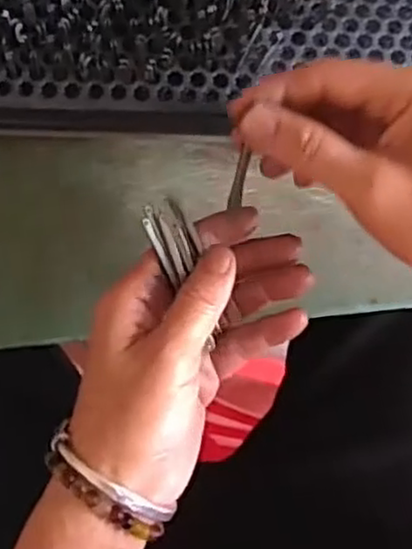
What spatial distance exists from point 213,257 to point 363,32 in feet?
0.489

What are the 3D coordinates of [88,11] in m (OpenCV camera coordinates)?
(-0.060, -0.134, 0.331)

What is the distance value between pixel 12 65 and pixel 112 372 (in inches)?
6.19

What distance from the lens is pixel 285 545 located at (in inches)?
18.40

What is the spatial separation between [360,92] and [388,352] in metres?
0.233

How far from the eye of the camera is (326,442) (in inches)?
18.80

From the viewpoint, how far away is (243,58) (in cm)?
34.5

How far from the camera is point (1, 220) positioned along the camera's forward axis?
0.396 m

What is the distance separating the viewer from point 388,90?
0.887ft

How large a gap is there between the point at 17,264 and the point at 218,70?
0.529 feet

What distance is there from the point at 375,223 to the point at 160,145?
171 millimetres

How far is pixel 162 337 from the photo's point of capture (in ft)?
0.989

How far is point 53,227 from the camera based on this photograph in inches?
15.81

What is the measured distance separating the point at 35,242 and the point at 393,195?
0.218 metres

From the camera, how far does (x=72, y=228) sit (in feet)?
1.319

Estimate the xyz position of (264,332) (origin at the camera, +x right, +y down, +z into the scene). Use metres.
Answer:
(0.026, 0.025, 0.336)

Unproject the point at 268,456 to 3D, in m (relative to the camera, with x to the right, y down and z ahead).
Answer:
(0.038, 0.111, 0.479)

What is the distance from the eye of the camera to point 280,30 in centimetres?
34.9
